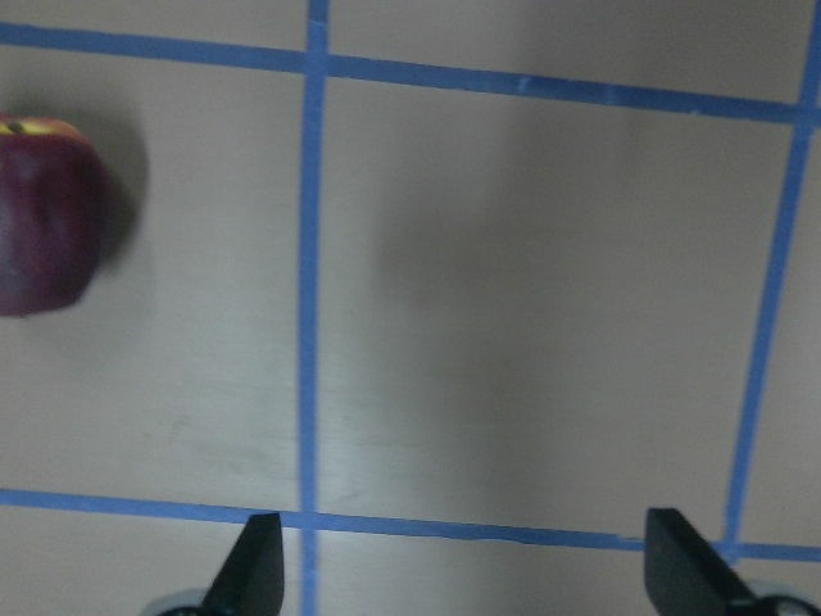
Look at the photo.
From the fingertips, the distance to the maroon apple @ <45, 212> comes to 20.4 centimeters.
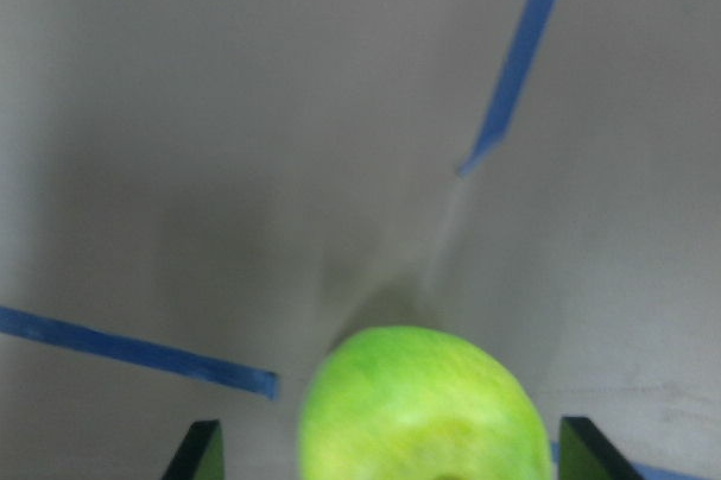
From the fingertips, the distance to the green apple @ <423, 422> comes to 1.1 centimeters.
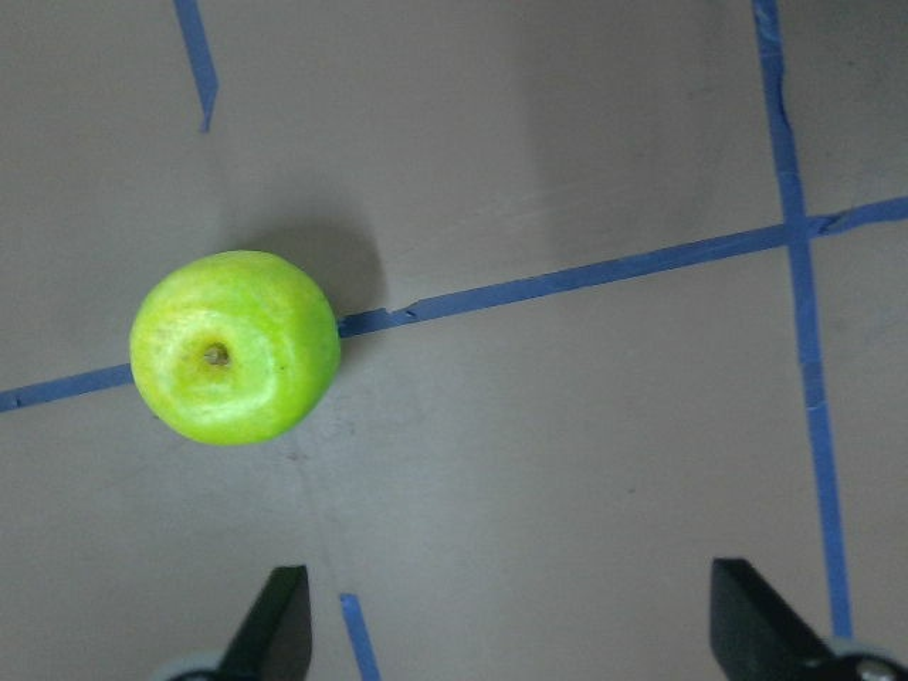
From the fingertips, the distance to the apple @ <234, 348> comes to 14.4 centimeters.
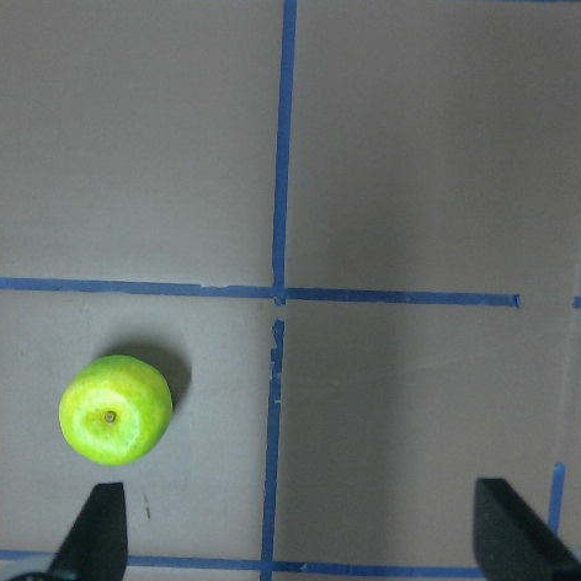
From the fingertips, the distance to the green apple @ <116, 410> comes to 27.2 centimeters.
